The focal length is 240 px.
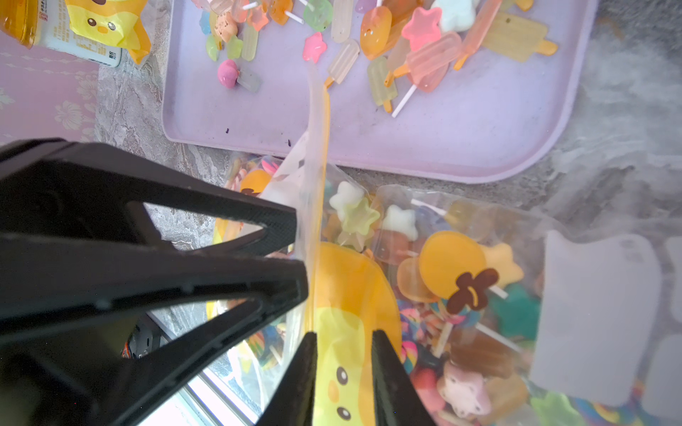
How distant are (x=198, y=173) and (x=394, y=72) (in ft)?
0.80

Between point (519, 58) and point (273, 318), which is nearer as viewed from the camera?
point (273, 318)

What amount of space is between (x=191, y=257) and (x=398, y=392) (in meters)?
0.07

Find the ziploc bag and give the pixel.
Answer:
(343, 288)

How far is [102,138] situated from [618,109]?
0.68 m

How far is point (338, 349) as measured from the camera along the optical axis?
0.390 ft

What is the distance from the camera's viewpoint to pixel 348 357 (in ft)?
0.38

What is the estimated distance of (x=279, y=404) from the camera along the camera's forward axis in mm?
62

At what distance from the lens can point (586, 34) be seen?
0.323ft

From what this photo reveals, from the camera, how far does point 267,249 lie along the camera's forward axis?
0.11 m

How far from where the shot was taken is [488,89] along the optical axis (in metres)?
0.13

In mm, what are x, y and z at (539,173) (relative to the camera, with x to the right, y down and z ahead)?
(98, -16, 117)

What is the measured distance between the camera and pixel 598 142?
10.7cm

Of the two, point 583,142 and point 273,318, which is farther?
point 583,142

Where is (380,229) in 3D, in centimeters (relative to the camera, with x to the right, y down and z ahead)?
(2.3, 1.1, 14.0)

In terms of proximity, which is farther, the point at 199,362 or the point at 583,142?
the point at 583,142

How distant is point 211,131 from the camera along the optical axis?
0.26 m

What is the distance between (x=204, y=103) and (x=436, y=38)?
0.25 meters
